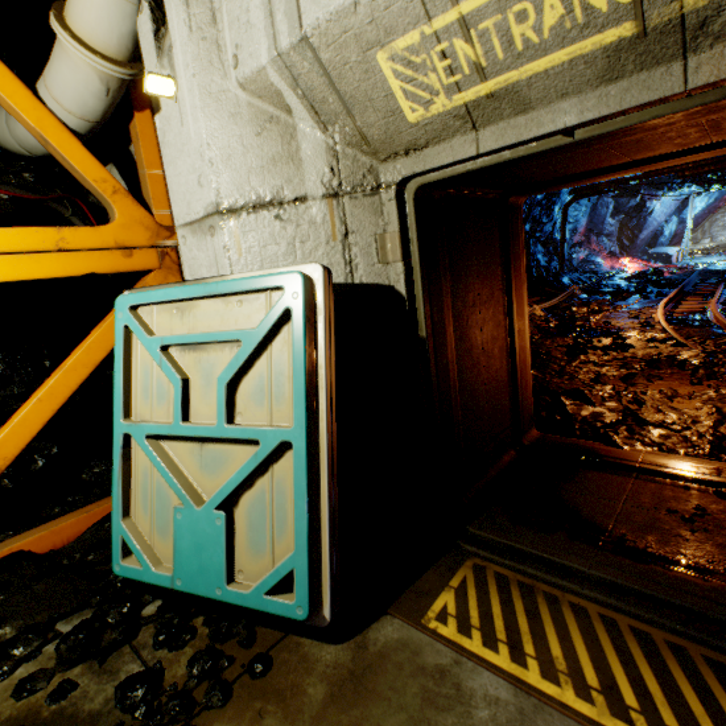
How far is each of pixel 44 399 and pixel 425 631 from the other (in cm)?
324

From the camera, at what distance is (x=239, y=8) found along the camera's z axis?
2331 mm

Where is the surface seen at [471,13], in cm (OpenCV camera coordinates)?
(46, -148, 176)

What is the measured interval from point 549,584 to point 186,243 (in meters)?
3.28

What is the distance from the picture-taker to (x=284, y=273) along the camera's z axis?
2.32 m

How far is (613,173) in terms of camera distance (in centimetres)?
319

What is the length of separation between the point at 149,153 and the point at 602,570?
15.5 feet

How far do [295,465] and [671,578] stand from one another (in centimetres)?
212

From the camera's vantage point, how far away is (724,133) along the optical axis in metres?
2.56

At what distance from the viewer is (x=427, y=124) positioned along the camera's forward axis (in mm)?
2259

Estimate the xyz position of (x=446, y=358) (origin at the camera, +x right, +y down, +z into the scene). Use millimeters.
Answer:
(590, -40, 3055)

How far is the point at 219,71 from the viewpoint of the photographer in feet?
8.31

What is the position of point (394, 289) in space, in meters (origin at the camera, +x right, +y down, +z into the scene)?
(0.20, -0.49, 2.77)

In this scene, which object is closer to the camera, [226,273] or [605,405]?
[226,273]

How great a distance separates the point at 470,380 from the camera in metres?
3.45

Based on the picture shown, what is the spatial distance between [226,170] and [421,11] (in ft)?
4.78

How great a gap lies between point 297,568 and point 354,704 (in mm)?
636

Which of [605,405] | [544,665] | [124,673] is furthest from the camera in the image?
[605,405]

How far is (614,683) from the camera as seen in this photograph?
6.51 feet

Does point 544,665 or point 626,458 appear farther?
point 626,458

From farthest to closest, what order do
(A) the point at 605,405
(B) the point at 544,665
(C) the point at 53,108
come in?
(A) the point at 605,405
(C) the point at 53,108
(B) the point at 544,665

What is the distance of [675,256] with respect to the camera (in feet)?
73.2

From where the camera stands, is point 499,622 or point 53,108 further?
point 53,108
